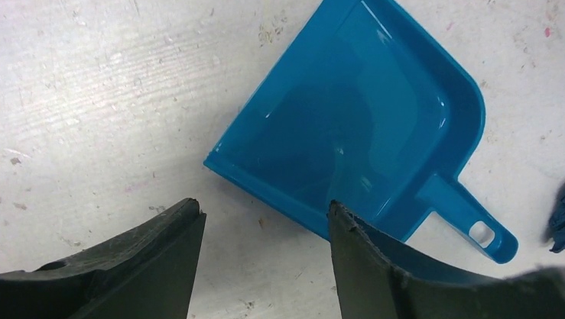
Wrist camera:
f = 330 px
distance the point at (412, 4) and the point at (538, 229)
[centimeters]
18

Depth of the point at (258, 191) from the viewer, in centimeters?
18

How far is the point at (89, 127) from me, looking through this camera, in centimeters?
16

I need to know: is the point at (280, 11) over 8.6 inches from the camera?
no

